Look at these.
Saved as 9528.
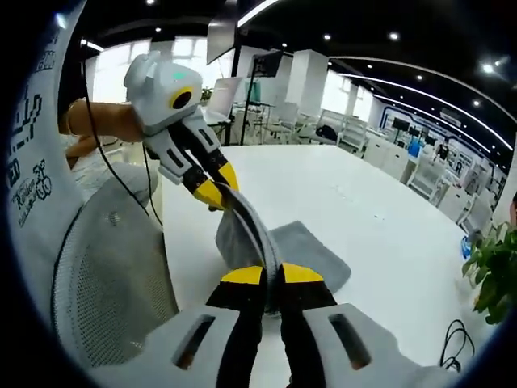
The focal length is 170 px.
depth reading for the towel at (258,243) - 5.3 in
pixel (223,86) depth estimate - 34.5 in
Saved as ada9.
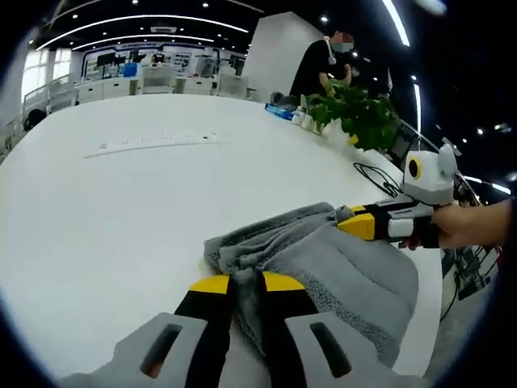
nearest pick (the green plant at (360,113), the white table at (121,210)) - the white table
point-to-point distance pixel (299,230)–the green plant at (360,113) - 21.0 in
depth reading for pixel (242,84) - 89.2 in
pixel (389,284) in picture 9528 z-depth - 10.4 in
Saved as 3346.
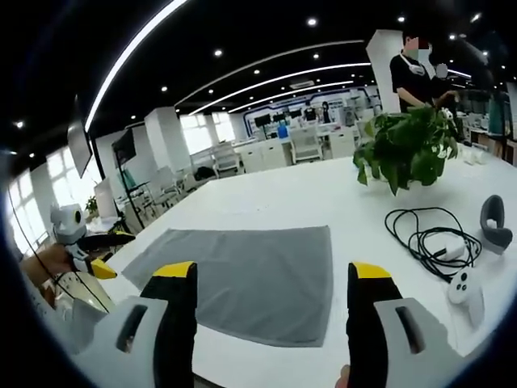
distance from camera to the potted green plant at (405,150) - 13.2 in
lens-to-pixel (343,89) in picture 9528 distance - 202.4 in
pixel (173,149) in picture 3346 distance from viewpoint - 164.3 in
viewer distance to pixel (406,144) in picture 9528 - 162.8 in
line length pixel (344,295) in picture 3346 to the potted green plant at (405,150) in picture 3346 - 15.1 in
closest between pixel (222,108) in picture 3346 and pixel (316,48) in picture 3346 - pixel (316,48) in picture 3346
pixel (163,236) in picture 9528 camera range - 12.7 in
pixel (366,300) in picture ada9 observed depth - 4.0 in
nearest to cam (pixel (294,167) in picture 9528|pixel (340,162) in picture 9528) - pixel (294,167) in picture 9528
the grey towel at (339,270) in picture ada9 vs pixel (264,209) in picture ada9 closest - the grey towel at (339,270) in picture ada9
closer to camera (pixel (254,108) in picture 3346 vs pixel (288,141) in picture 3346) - pixel (288,141) in picture 3346
